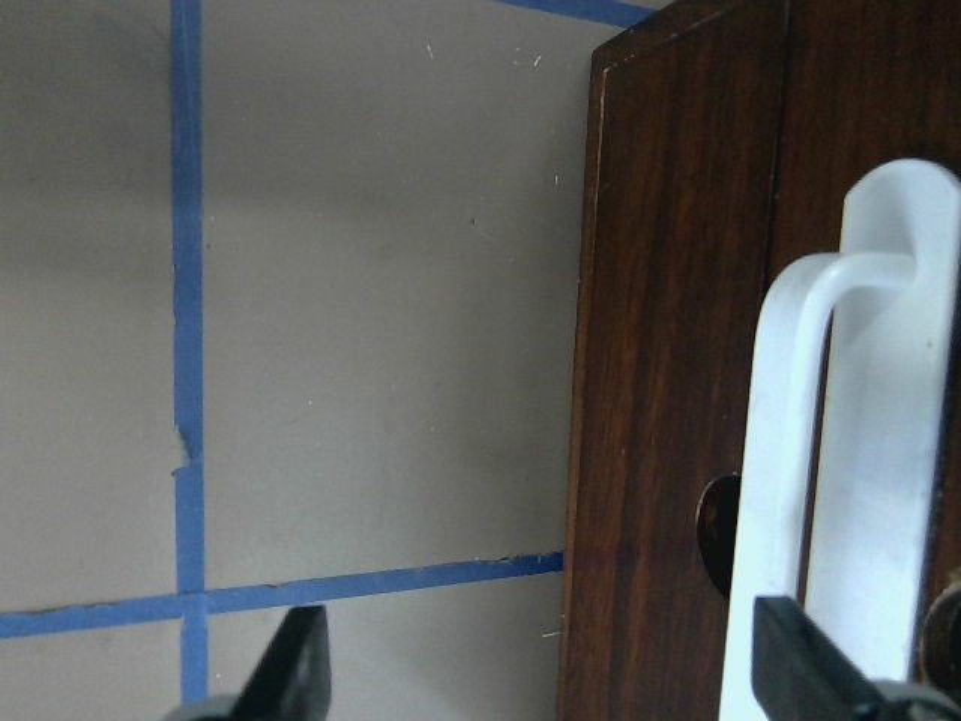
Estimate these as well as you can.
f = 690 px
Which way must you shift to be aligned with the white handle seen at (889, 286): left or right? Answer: right
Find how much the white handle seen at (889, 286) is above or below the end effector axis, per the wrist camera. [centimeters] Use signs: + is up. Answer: 8
